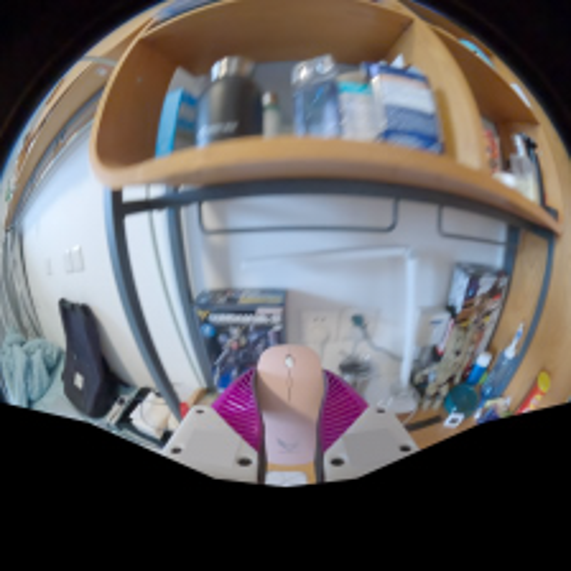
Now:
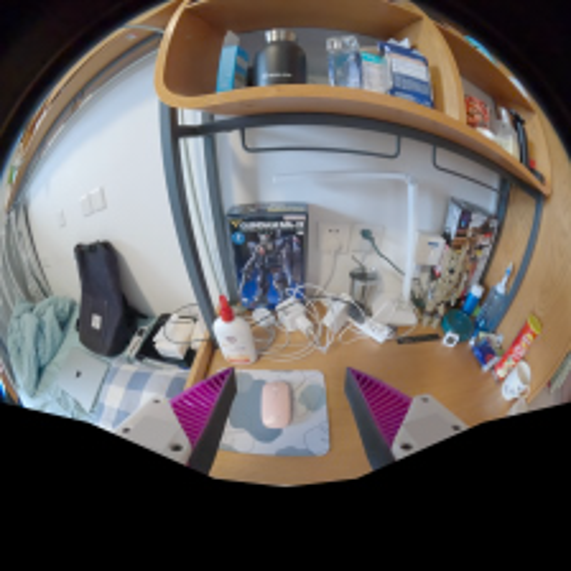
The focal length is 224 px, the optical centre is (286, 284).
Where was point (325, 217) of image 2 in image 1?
[308, 305]
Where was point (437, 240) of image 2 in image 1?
[441, 317]
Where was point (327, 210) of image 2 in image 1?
[311, 296]
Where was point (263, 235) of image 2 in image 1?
[235, 330]
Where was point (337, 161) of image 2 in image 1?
[321, 237]
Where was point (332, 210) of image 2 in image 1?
[317, 295]
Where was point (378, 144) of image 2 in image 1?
[370, 210]
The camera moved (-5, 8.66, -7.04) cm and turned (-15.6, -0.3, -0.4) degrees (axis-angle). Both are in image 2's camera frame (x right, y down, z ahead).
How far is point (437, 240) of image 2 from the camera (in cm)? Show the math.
Same point in image 1: (441, 317)
Lens distortion: too large to triangulate
Depth by eye ≈ 51.6 cm
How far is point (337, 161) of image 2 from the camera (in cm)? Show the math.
Same point in image 1: (321, 237)
Lens distortion: too large to triangulate
Depth by eye ≈ 48.1 cm
